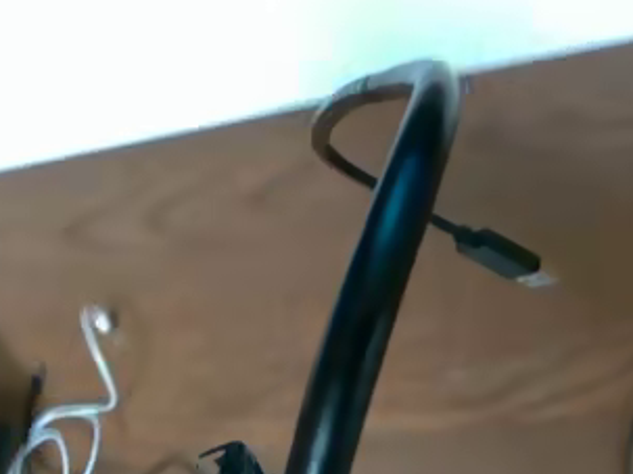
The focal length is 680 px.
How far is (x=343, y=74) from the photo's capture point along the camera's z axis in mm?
683

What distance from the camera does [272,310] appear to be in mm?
617

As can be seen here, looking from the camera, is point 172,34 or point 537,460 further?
point 172,34

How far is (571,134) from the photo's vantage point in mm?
659

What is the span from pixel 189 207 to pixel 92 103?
0.141 meters

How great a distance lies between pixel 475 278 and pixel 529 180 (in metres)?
0.112

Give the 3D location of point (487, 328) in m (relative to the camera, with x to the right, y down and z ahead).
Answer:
(0.142, 0.078, 0.581)

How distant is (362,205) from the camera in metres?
0.656

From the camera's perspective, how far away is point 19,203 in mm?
722

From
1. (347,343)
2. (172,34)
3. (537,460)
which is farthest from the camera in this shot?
(172,34)

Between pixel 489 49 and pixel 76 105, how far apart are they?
0.412m

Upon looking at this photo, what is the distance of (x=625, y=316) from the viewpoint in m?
0.569

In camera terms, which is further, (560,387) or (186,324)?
(186,324)

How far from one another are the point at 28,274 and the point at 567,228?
0.522 m

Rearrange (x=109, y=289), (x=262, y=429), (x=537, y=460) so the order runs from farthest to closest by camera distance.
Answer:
(x=109, y=289) > (x=262, y=429) > (x=537, y=460)

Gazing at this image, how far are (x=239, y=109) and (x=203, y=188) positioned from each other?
0.298ft

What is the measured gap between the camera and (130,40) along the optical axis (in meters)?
0.609

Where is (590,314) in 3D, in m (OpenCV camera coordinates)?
(0.223, 0.064, 0.574)

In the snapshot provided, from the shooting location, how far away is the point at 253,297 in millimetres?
627

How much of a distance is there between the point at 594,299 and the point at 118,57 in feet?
1.543

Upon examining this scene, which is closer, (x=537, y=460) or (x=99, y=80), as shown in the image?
(x=537, y=460)

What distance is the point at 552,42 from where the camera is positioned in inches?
27.05

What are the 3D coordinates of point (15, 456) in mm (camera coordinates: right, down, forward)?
(-272, 198, 583)
